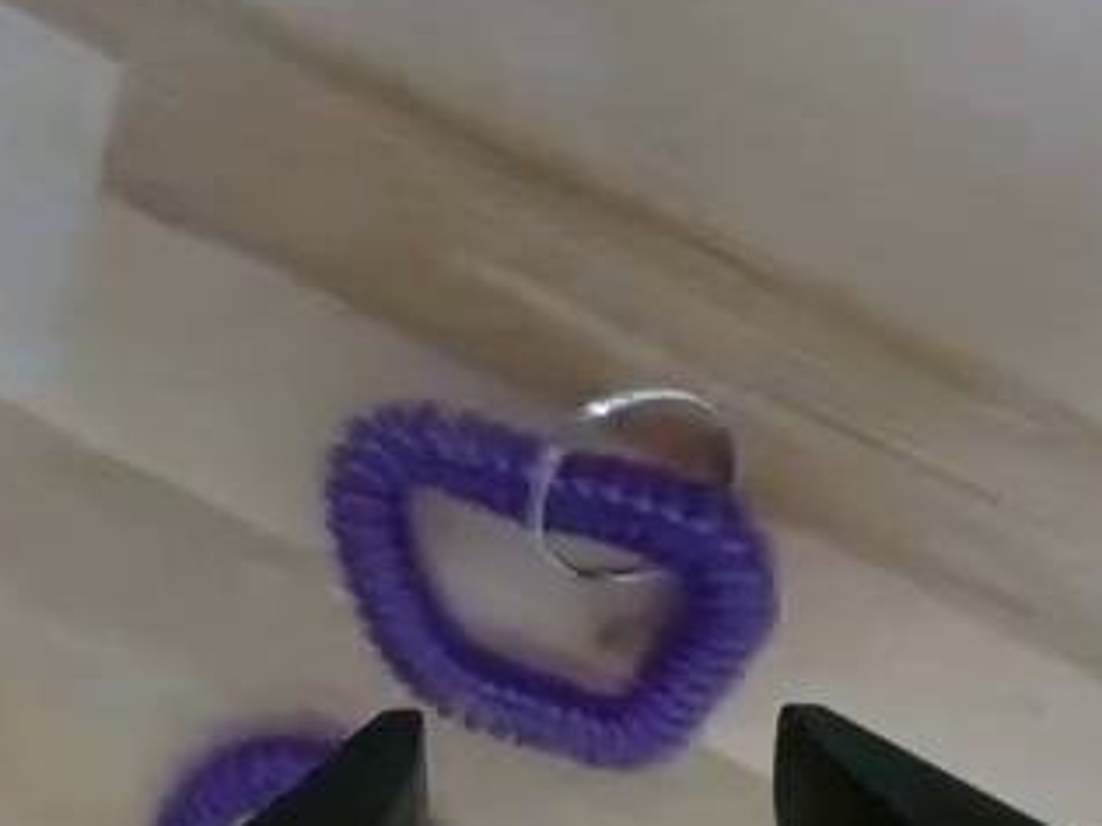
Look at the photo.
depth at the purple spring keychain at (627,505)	12 centimeters
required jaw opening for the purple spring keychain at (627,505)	5 centimeters
